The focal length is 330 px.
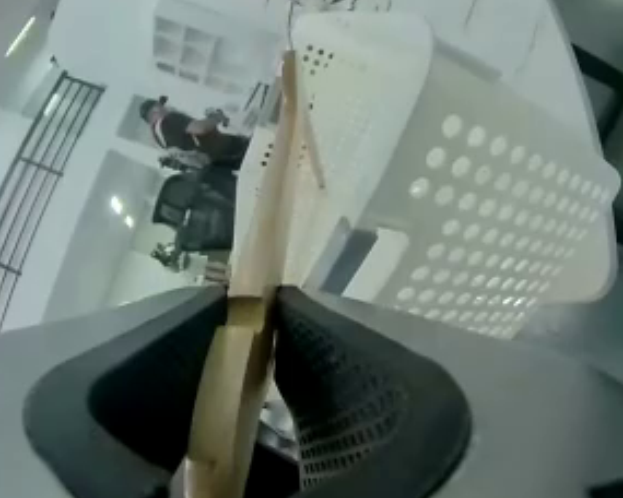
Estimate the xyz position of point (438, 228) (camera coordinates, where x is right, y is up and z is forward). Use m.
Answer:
(0.061, 0.008, 0.163)

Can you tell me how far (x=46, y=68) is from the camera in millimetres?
3486

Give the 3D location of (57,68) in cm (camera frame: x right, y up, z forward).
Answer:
(-379.1, 244.9, 352.5)

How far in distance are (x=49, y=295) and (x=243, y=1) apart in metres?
4.065

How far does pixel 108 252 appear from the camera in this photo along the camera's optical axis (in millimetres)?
4053

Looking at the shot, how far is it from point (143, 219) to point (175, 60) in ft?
7.842

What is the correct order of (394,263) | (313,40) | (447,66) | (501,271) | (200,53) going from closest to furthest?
1. (447,66)
2. (394,263)
3. (501,271)
4. (313,40)
5. (200,53)

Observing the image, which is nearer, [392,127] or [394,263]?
[392,127]

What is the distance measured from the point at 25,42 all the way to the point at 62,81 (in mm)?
1135

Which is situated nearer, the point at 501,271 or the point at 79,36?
the point at 501,271

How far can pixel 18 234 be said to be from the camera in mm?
3345

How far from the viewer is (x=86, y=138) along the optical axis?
3639 millimetres

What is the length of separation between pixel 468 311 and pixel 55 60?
5.570 metres

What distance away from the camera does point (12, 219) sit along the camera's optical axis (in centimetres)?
331.1

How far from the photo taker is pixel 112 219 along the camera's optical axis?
4031mm

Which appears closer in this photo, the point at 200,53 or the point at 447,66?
the point at 447,66

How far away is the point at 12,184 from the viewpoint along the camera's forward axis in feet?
10.835

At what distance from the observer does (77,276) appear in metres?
3.809

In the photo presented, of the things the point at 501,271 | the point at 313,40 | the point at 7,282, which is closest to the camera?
the point at 501,271

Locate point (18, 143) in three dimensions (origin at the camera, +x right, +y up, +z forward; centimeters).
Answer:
(-397.1, 115.0, 331.5)

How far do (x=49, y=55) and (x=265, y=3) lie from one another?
3991 millimetres

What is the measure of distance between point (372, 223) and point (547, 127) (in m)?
0.103

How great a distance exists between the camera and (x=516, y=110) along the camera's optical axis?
0.440ft
